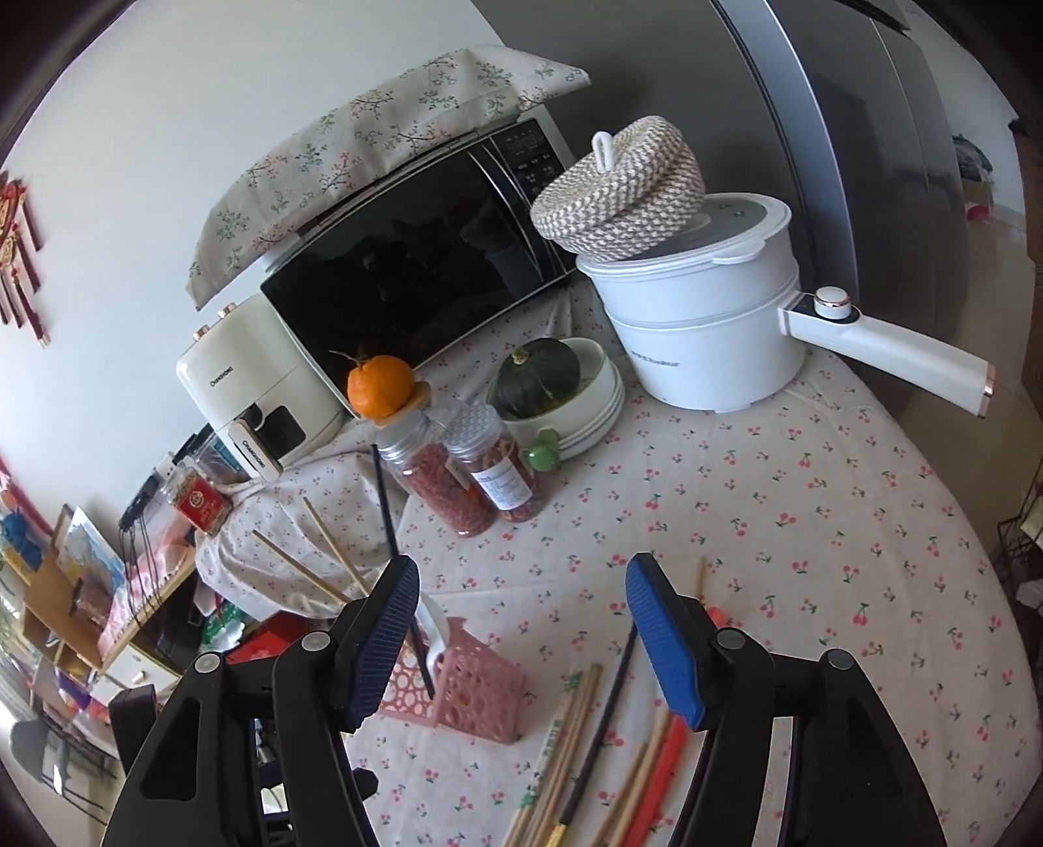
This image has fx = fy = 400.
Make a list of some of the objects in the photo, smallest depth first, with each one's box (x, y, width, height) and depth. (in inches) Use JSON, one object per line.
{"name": "wooden chopstick", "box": [530, 663, 74, 184], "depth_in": 8.7}
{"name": "pink plastic basket", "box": [379, 618, 145, 126], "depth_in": 9.5}
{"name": "woven basket", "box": [531, 116, 174, 145], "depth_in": 10.3}
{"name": "wooden chopstick", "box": [503, 671, 81, 176], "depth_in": 10.3}
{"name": "white electric cooking pot", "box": [577, 194, 418, 222], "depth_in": 11.9}
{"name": "glass spice jar", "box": [443, 404, 103, 119], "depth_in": 13.9}
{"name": "glass spice jar", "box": [377, 410, 118, 127], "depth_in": 14.2}
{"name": "white bowl", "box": [505, 337, 113, 110], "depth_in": 15.9}
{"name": "dark green pumpkin", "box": [490, 338, 91, 82], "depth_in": 16.5}
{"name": "orange fruit", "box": [346, 354, 69, 65], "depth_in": 16.8}
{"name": "black microwave oven", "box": [261, 113, 314, 283], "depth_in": 18.9}
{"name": "white air fryer", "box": [177, 293, 168, 189], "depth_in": 20.2}
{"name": "glass spice jar", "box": [162, 464, 71, 72], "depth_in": 22.4}

